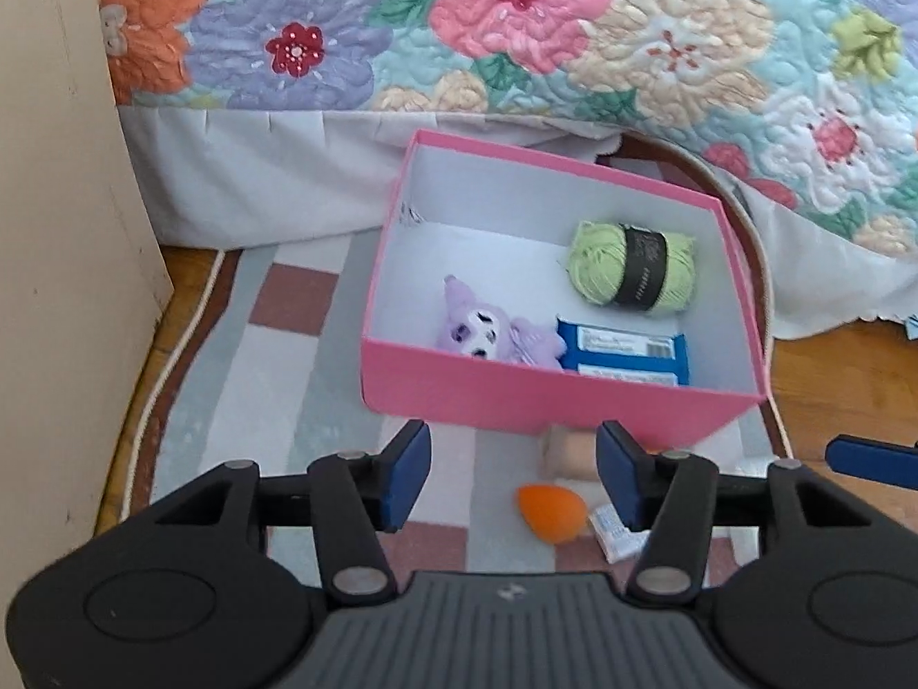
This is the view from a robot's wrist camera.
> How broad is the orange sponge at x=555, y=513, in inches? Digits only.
1.6
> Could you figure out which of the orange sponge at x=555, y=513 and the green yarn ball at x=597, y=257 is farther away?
green yarn ball
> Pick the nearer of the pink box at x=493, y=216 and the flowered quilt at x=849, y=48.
flowered quilt
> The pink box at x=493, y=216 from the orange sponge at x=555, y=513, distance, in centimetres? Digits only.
27.5
